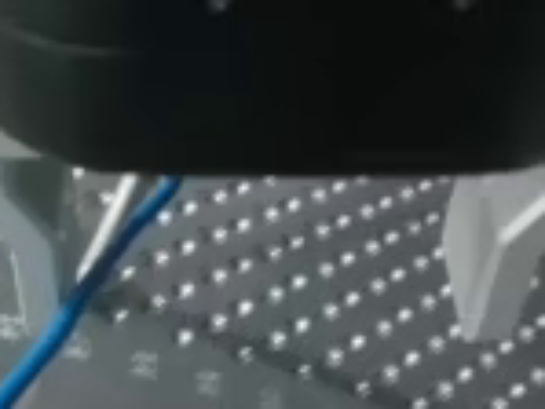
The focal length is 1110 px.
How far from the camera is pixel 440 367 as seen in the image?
1.212ft

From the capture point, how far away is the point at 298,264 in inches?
14.79

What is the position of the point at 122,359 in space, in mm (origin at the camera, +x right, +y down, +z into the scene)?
(-42, 44, 309)

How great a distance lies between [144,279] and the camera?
1.108 feet

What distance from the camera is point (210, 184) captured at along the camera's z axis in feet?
1.271

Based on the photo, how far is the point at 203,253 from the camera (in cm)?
35.9

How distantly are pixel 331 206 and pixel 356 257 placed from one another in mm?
25

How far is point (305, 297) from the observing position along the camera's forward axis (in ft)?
1.196

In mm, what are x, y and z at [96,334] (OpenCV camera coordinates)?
(-50, 37, 312)

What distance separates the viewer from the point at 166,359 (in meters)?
0.317

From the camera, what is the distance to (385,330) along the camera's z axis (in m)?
0.373

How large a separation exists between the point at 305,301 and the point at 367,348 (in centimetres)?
2.5

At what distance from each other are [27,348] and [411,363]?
13.3 cm

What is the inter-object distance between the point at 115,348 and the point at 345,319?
8.8 centimetres

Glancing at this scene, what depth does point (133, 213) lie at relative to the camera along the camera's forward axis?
13.12 inches

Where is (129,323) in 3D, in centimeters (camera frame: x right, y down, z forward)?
(-4.2, 3.5, 32.1)
